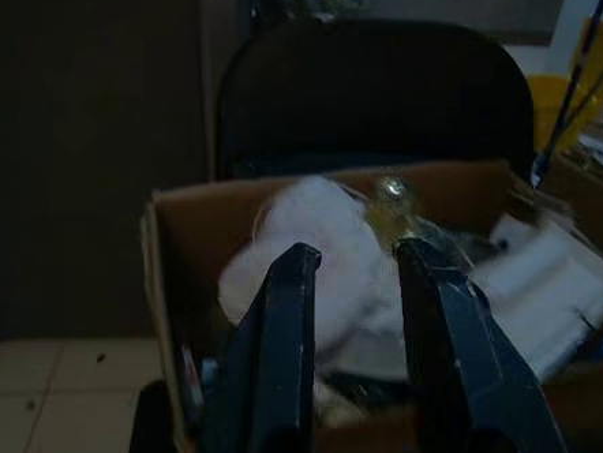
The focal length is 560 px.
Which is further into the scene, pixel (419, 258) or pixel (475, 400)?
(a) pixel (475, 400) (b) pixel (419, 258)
b
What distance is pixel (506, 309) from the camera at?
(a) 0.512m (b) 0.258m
a
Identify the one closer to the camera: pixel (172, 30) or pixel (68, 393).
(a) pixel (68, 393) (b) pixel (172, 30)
b
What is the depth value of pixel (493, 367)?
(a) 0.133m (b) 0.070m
b
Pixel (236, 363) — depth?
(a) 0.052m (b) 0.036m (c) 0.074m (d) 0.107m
c
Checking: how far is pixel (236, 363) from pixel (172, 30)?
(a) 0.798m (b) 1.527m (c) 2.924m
a
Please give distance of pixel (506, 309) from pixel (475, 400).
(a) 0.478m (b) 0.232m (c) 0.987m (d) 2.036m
a
